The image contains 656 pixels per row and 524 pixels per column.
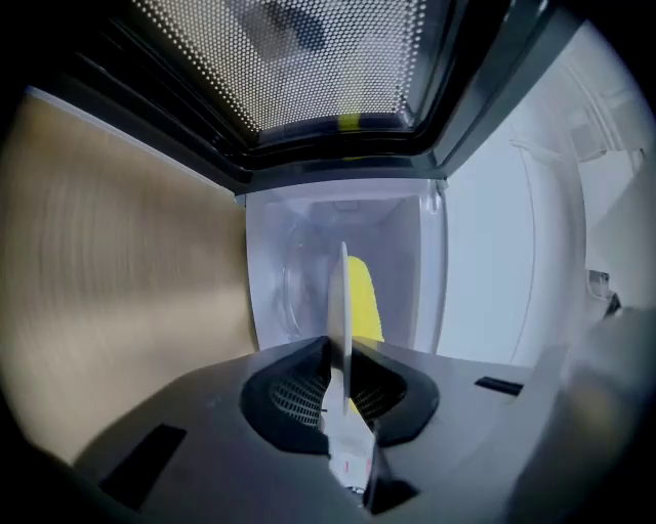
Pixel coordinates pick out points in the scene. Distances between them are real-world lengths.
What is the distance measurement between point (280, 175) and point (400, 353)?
15.6cm

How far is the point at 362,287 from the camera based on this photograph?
5.75 inches

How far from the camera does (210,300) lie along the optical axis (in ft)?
0.411

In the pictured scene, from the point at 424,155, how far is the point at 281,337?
250mm

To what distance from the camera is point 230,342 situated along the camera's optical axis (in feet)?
0.467

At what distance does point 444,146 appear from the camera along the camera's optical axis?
76mm

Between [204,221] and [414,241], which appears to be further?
[414,241]

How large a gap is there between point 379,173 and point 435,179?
0.193ft

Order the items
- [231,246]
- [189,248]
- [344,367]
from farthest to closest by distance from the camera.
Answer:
1. [231,246]
2. [189,248]
3. [344,367]

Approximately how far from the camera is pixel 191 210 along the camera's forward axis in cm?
10.4

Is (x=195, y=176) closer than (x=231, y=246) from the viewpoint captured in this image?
Yes

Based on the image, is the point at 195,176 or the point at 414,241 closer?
the point at 195,176

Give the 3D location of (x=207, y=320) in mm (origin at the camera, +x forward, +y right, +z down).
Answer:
(118, -115, 56)

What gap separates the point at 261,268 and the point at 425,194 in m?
0.200

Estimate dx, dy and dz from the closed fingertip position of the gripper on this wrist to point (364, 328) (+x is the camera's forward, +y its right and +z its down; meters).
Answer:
(0.018, 0.022, 0.005)

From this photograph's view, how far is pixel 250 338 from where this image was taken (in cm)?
17.8

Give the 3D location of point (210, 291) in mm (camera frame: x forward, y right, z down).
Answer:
(126, -115, 29)

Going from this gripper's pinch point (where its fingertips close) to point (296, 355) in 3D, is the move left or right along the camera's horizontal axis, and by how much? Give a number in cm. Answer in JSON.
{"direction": "left", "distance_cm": 2.5}

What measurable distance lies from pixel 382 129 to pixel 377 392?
0.159 m

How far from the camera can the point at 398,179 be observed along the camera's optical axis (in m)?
0.130

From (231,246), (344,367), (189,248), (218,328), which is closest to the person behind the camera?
(344,367)

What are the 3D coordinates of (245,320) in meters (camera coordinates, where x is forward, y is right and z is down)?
(0.173, -0.105, 0.075)

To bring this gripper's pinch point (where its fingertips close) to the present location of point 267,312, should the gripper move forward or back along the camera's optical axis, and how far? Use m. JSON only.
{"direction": "forward", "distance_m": 0.074}

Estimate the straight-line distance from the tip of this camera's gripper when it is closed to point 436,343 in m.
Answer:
0.136

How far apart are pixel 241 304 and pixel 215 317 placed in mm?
41

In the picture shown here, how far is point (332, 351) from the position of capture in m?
0.099

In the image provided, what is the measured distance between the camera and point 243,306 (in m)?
0.172
